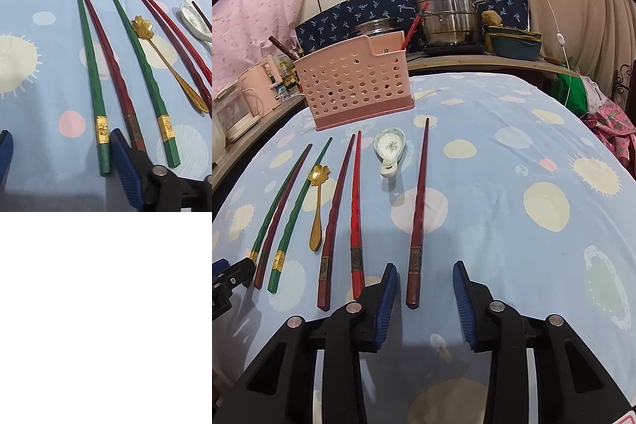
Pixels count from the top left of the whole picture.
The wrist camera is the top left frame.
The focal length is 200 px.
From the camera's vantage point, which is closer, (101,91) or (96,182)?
(96,182)

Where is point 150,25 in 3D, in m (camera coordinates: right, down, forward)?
(0.050, -0.081, 0.190)

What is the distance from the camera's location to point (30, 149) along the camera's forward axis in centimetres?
11.5

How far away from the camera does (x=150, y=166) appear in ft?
0.296

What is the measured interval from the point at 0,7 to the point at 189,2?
0.286 metres

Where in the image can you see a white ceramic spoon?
[206, 30]

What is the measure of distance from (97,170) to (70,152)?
0.021 metres

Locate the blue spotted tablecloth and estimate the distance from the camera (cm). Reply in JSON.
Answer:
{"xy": [2, 62], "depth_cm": 14.0}

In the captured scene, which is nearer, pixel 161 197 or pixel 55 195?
pixel 161 197

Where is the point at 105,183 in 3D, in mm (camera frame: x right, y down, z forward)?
(2, 48, 117)

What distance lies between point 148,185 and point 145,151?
0.051 metres

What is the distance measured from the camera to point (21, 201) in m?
0.099

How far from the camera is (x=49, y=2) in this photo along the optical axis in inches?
7.63

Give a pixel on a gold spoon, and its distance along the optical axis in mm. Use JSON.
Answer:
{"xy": [164, 59], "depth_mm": 186}

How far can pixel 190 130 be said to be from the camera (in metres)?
0.151

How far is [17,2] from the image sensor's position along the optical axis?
0.183 m

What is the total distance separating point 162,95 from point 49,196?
115 mm

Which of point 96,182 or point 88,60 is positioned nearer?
point 96,182

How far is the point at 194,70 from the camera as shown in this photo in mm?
183

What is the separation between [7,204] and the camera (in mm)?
95
